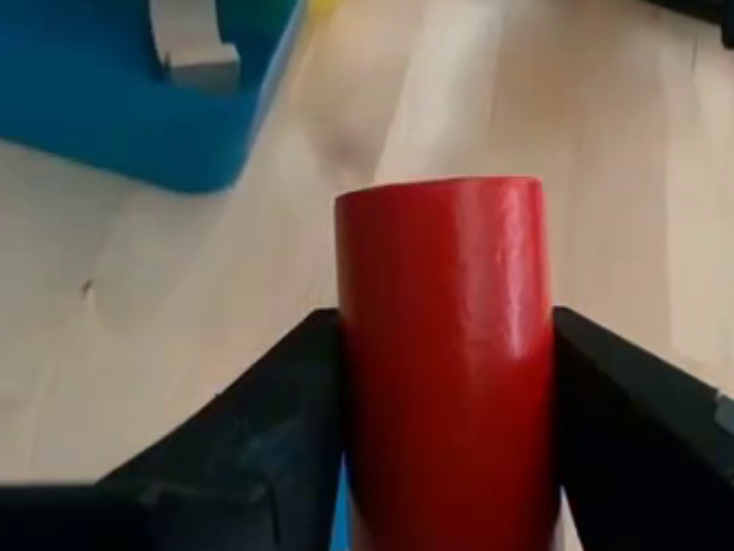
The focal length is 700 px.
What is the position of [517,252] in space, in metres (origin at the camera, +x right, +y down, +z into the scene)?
(0.019, -0.003, 0.087)

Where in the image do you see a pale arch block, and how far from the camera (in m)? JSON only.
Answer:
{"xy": [188, 31], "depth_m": 0.306}

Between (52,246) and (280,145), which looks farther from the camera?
(280,145)

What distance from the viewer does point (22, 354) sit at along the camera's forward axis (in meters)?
0.24

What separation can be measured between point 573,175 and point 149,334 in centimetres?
21.5

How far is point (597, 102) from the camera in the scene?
379 millimetres

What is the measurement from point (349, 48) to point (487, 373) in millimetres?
304

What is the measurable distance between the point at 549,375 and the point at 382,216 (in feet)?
0.10

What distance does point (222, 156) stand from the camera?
0.27 m

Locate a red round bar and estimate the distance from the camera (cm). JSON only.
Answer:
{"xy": [448, 364], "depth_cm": 8.6}

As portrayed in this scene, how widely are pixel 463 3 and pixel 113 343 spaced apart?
0.28m

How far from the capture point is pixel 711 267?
0.33 m

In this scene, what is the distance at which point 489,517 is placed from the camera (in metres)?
0.09

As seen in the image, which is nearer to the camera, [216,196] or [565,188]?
[216,196]

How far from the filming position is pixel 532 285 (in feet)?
0.29

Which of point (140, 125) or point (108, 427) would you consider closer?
point (108, 427)

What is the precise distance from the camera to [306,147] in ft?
1.04

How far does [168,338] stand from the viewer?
256mm

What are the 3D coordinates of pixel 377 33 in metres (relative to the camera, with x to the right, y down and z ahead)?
(0.006, -0.130, 0.370)
